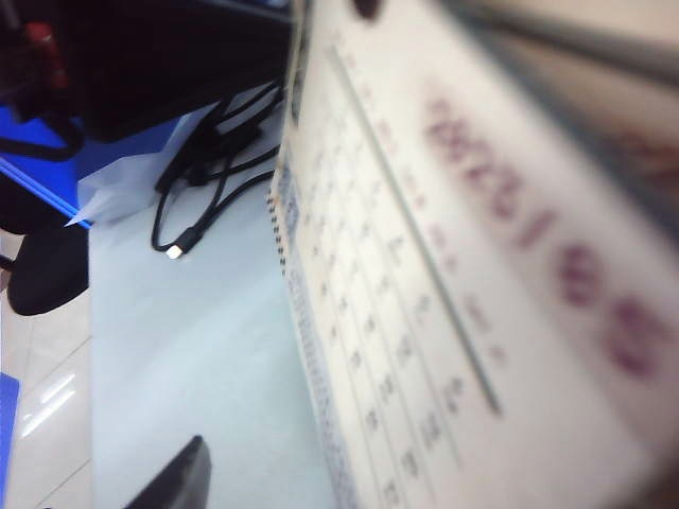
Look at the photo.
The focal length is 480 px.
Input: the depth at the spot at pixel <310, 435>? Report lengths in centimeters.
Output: about 19.3 cm
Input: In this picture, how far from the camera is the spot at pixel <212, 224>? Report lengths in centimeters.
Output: about 33.7 cm
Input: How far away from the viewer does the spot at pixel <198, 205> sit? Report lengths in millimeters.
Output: about 363 mm
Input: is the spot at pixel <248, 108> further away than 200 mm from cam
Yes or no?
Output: yes
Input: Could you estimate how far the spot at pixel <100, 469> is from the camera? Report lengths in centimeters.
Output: about 25.3 cm
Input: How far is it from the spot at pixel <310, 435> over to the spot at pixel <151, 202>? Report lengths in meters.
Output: about 0.288 m
